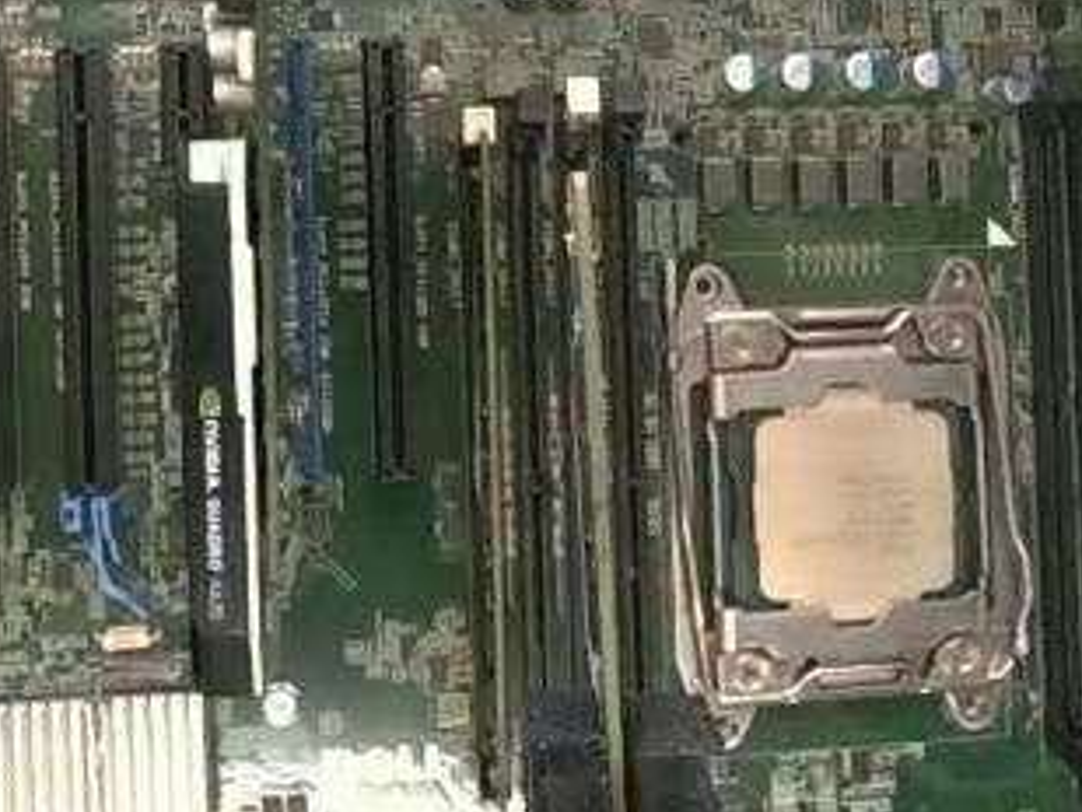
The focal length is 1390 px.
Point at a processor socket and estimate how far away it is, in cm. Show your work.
Pixel: (845, 516)
Edge pixels: (834, 308), (857, 693)
Size in pixels = √((857 - 834)² + (693 - 308)²) = 386 px
Real size ≈ 8.2 cm
Depth = focal length · real size / size in pixels = 1390 · 8.2 / 386 = 29.5 cm
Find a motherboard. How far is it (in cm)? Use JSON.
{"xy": [355, 309], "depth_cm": 29.0}
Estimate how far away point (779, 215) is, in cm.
30.0
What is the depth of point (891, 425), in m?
0.294
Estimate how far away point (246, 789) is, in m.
0.285
